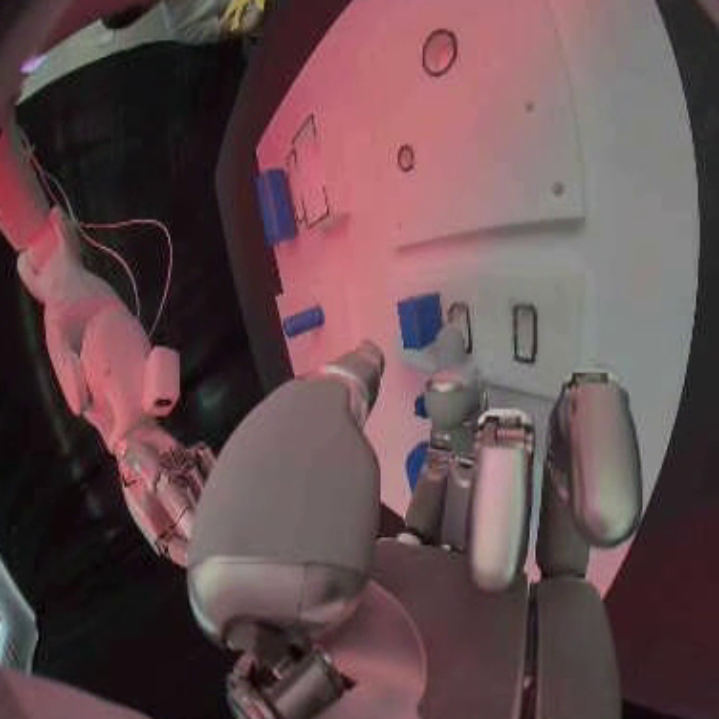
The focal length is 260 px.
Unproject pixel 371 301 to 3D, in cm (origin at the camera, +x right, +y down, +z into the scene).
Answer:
(0.9, -3.6, 19.9)

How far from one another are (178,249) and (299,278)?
1.657ft

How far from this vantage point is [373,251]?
18.2cm

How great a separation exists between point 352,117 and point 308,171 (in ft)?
0.17

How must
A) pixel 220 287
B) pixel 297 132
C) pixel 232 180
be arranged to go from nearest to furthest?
pixel 297 132 < pixel 232 180 < pixel 220 287

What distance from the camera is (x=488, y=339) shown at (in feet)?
0.41

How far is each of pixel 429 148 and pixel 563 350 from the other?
10.7cm

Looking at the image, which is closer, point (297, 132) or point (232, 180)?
point (297, 132)

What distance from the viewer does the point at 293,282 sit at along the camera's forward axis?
30.2 centimetres

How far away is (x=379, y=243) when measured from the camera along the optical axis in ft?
0.58

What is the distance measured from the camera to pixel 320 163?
178 millimetres

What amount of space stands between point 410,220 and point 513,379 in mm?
93

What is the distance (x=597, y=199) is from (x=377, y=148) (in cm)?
12.7

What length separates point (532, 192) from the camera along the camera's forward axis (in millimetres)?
87

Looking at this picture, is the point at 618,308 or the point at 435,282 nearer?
the point at 618,308

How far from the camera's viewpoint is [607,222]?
70 millimetres

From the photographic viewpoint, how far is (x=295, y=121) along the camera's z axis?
0.21 meters

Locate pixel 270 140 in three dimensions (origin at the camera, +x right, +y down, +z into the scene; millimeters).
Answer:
(-109, -207, 262)

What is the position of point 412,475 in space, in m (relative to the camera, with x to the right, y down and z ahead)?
(0.042, 0.076, 0.201)

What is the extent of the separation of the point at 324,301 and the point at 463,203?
155 mm

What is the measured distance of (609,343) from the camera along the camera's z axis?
8.0 cm

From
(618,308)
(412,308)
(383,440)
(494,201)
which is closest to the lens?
(618,308)
